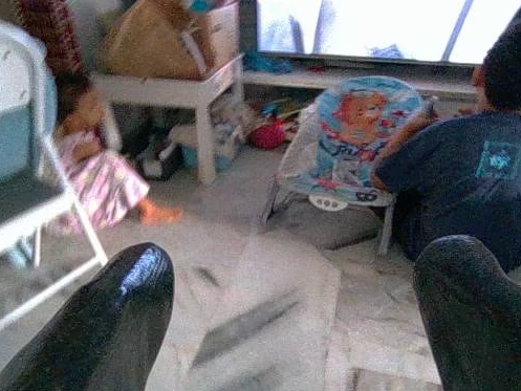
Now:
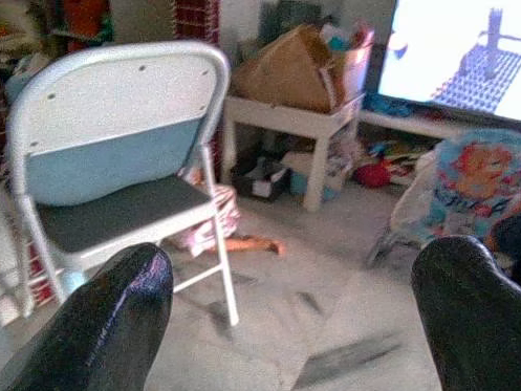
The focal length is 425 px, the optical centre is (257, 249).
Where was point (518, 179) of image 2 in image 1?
[393, 120]
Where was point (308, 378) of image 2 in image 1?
[206, 354]
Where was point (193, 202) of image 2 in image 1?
[46, 197]
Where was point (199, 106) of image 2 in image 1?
[19, 91]
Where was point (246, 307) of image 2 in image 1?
hidden
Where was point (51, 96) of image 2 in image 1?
out of view
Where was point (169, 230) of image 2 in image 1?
[17, 231]
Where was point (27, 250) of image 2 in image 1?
out of view
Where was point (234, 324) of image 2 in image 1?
hidden
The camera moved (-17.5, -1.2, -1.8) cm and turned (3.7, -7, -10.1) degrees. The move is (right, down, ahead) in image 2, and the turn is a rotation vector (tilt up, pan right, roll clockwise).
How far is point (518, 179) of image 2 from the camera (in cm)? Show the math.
Match in image 1: (393, 120)
Lens distortion: small
Corrected for the turn = (393, 120) rotated by (-3.7, 7, 10.1) degrees = (469, 175)
Disparity in x = 469 - 518 = -49 px
Pixels from centre = 469 - 257 = 212 px
Depth = (focal length * move right - pixels from centre * move ahead) / disparity = (425 * (-17.5) - 212 * (-1.8)) / (-49) = (-7437.5 - (-381.6)) / (-49) = -7055.9 / (-49) = 144.0 cm
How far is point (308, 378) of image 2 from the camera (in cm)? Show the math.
Match in image 1: (206, 354)
Lens distortion: small
Corrected for the turn = (206, 354) rotated by (-3.7, 7, 10.1) degrees = (237, 376)
Disparity in x = 237 - 308 = -71 px
Pixels from centre = 237 - 257 = -20 px
Depth = (focal length * move right - pixels from centre * move ahead) / disparity = (425 * (-17.5) - (-20) * (-1.8)) / (-71) = (-7437.5 - 36) / (-71) = -7473.5 / (-71) = 105.3 cm
